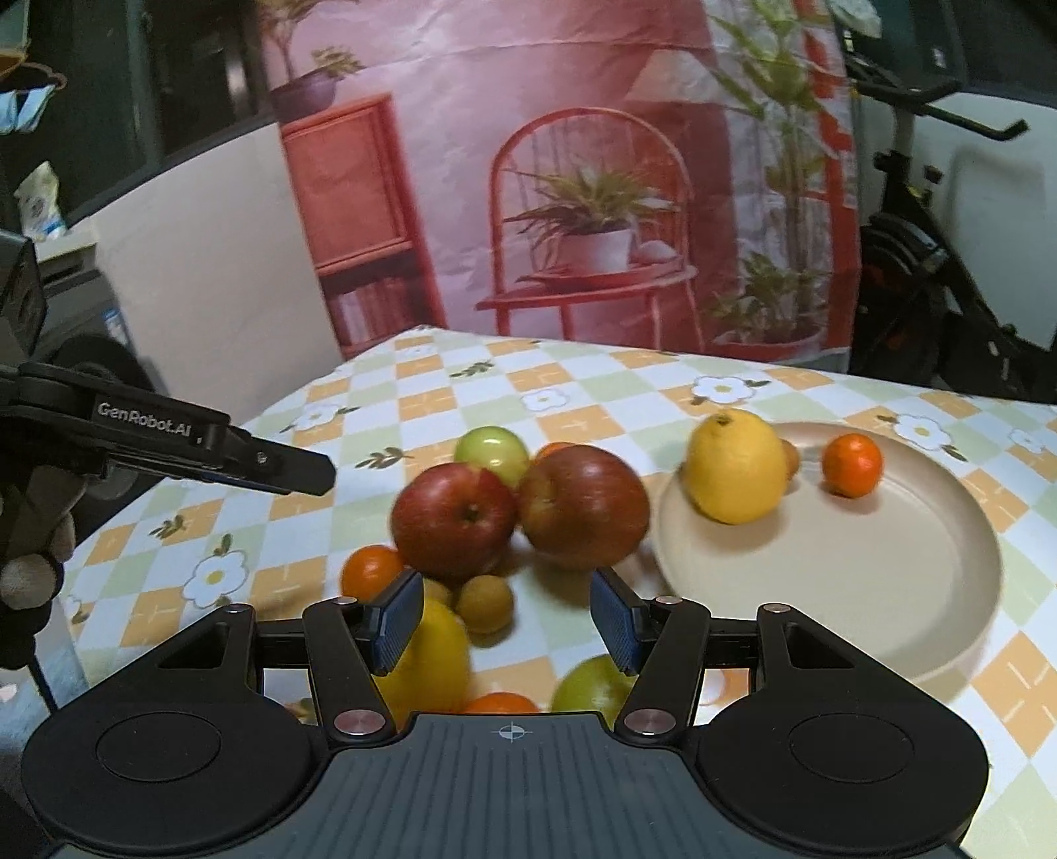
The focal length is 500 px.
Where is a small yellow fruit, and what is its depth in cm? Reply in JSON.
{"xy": [486, 598], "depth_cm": 21.9}
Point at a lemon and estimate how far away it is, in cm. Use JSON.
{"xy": [735, 478], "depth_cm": 21.9}
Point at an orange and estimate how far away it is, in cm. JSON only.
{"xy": [853, 463], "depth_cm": 22.4}
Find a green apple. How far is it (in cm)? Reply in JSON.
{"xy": [493, 448], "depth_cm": 29.5}
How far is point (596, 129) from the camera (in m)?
0.750
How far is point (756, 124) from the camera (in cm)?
76.0
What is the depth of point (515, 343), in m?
0.570
